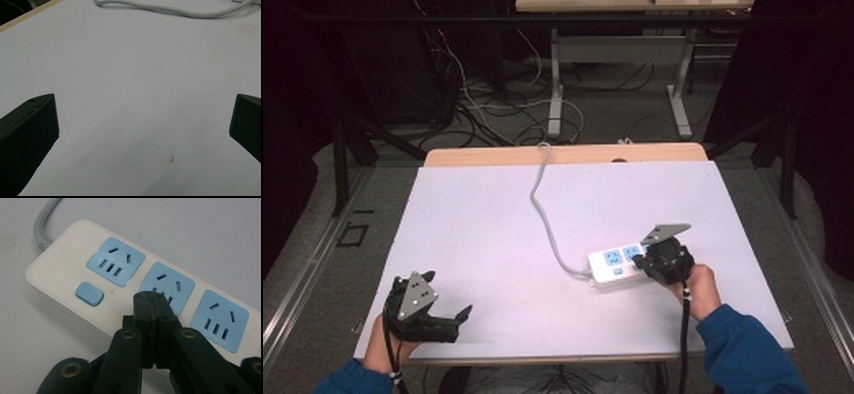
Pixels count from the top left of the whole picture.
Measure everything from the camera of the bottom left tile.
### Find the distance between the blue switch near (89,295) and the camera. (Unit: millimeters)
120 mm

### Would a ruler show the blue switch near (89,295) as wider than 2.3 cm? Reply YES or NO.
NO

